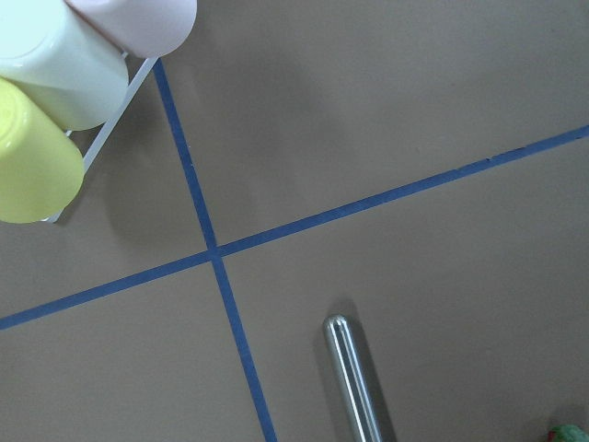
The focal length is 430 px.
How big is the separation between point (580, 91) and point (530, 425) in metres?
0.31

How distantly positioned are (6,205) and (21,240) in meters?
0.12

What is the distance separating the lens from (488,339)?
0.38 meters

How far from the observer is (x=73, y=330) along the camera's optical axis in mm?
376

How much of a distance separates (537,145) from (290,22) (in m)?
0.26

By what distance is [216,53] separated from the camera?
0.40 m

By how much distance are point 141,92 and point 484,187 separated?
1.076 feet

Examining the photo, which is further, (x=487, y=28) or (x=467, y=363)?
(x=487, y=28)

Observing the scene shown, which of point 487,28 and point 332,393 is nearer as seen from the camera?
point 332,393

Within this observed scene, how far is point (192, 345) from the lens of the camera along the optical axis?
37.6 centimetres

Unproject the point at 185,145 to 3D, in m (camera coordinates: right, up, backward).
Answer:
(-0.100, 0.071, -0.392)

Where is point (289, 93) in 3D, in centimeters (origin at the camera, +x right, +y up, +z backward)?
(-0.5, 12.1, -39.8)

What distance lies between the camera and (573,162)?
1.302 feet

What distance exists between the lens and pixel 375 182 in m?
0.39

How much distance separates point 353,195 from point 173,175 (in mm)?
165

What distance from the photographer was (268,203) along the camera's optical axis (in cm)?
38.9

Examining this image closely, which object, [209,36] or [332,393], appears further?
[209,36]

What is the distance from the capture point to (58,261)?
381 mm

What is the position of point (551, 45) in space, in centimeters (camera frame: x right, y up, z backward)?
(24.5, 17.0, -40.6)

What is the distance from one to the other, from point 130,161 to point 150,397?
0.687 ft

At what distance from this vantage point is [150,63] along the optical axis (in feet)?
1.28
